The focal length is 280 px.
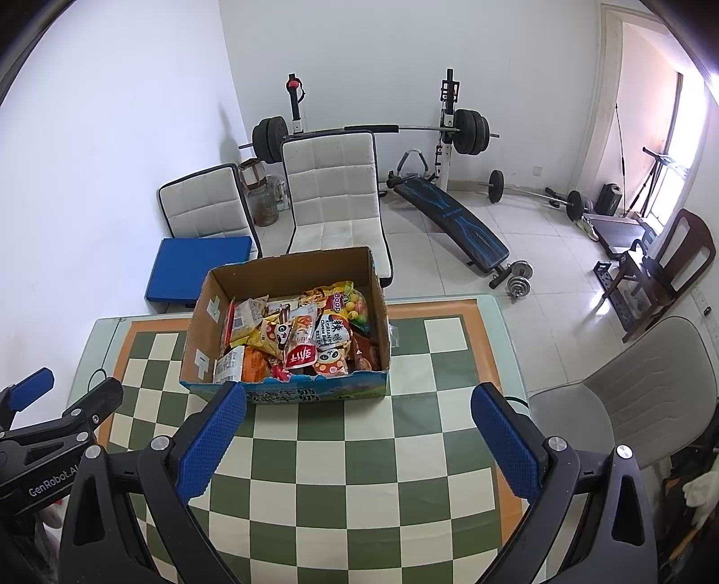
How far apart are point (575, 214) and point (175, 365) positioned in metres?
2.82

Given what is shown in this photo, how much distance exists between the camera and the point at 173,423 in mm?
410

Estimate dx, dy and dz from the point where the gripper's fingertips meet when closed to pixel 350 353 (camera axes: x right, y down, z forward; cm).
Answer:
(-1.4, 4.1, 30.9)

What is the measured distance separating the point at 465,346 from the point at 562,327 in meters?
1.23

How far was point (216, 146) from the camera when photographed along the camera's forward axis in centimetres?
131.9

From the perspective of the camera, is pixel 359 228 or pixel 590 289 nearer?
pixel 359 228

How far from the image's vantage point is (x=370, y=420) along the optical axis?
1.361 feet

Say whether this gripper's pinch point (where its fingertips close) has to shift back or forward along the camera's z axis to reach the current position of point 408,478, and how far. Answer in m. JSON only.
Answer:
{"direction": "forward", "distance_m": 0.223}

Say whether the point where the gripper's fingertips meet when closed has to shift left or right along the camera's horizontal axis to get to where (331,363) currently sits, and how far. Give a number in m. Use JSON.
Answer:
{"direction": "left", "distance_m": 0.043}

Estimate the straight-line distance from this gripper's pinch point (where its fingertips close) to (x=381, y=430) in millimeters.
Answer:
320

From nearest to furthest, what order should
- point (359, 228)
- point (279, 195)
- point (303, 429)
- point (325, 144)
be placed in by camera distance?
point (303, 429)
point (325, 144)
point (359, 228)
point (279, 195)

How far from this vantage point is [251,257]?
108.4 centimetres

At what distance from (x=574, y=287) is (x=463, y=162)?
1288 millimetres

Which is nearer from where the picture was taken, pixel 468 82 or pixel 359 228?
pixel 359 228

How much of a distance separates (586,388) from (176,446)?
998 millimetres

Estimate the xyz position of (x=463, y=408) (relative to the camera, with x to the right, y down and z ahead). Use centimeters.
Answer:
(17.3, 17.1, 41.3)

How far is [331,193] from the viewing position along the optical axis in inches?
44.27

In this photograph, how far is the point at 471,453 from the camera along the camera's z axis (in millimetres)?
365

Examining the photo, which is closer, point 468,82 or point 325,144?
point 325,144

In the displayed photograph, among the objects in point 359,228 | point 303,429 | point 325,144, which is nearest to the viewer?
point 303,429

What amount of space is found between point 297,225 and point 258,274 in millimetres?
765

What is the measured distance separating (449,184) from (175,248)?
2038mm

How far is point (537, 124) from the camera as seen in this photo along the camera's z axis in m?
1.54

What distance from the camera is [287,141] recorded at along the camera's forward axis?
3.087 ft

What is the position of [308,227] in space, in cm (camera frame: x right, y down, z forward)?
(-22.8, -34.5, 120.5)

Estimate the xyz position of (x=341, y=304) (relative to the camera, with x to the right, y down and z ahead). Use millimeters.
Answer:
(-32, 0, 496)

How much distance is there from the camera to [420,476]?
0.35 meters
